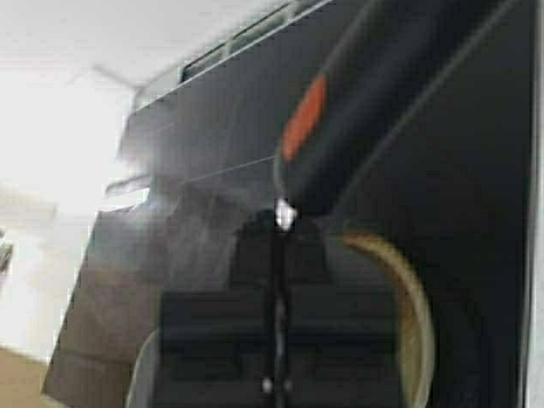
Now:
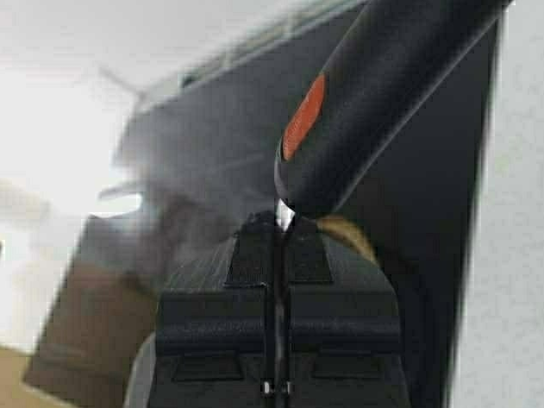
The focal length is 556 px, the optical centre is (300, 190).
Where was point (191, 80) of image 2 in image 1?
[191, 72]
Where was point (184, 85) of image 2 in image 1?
[184, 78]
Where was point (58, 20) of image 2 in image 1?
[43, 15]
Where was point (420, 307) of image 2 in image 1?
[485, 354]
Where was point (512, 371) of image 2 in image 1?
out of view
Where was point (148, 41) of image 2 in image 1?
[142, 33]
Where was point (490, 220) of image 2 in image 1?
out of view
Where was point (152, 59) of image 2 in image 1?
[147, 51]
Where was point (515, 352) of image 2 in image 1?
out of view
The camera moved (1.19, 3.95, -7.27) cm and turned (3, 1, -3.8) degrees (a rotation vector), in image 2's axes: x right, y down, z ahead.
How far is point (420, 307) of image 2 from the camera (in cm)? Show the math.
In image 1: (485, 354)
Lens distortion: small
With the camera's turn undone = (485, 354) rotated by (-3, -1, 3.8) degrees = (465, 397)
Shift in y = 397 - 307 = 90 px
Pixels from centre = 397 - 190 = 207 px
Depth = (focal length × move down - pixels from centre × move ahead) / shift = (556 × 3.95 - 207 × (-7.27)) / 90 = (2196.2 - (-1504.89)) / 90 = 3701.09 / 90 = 41.1 cm
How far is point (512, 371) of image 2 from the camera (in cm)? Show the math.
In image 1: out of view, so can't triangulate
Estimated depth ≈ 34.7 cm
